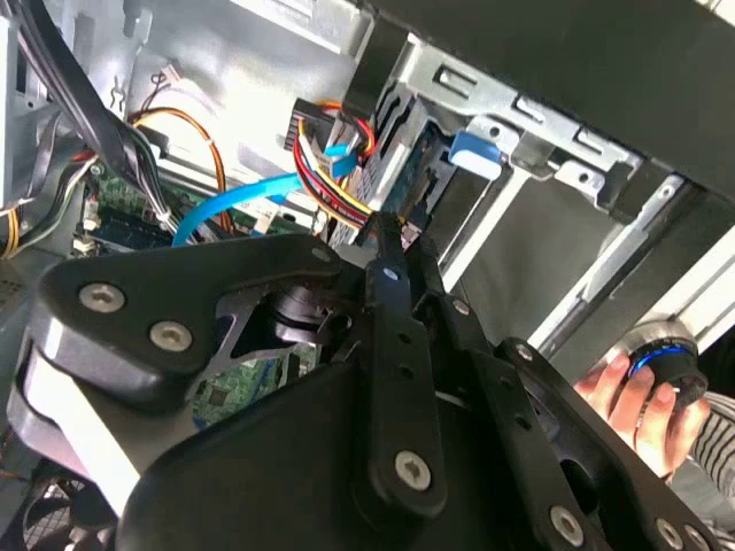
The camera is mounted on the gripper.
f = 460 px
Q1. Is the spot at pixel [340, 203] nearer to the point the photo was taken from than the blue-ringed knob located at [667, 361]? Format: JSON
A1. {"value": true}

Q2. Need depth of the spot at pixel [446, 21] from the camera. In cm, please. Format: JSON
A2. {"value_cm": 11.1}

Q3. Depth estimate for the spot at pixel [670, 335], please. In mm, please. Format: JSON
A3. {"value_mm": 390}

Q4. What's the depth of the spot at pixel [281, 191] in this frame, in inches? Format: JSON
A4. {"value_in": 8.2}

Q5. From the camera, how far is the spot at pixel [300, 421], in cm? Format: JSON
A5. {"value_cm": 7.0}

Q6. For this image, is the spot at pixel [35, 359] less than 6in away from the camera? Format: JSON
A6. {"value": true}

